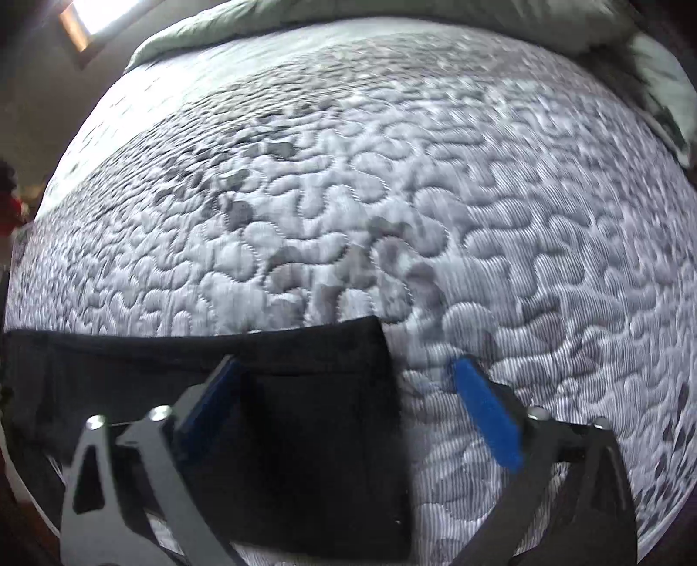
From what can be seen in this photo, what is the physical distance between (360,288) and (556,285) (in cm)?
9.7

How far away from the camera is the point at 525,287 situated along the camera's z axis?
106 millimetres

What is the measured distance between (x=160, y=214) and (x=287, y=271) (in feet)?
0.449

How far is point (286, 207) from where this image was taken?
0.143m

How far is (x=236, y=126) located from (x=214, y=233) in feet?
0.422

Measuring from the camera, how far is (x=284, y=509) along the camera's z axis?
0.086 m

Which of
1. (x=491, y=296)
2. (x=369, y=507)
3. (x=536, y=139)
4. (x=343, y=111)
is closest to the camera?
(x=369, y=507)

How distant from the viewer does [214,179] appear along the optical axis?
6.68 inches

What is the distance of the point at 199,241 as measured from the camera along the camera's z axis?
0.481 feet

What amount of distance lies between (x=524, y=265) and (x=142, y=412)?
22.5cm

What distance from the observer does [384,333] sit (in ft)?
0.361

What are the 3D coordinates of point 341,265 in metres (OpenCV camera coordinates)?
(-0.004, -0.010, 0.125)

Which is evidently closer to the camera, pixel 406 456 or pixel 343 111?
pixel 406 456

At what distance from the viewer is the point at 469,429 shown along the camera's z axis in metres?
0.090

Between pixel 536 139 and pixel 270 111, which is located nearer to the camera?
pixel 536 139

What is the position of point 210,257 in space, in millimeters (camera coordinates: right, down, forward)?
(-81, -16, 140)

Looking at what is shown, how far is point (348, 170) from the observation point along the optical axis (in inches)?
5.78
